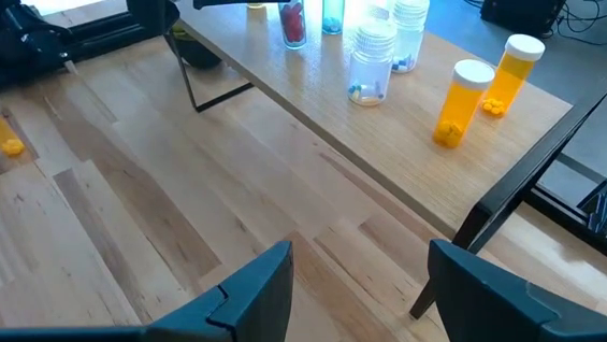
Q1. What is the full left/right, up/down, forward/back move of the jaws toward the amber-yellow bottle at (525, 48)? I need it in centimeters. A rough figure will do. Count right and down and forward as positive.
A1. 13, -7, 18

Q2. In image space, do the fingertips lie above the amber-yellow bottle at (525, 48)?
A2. no

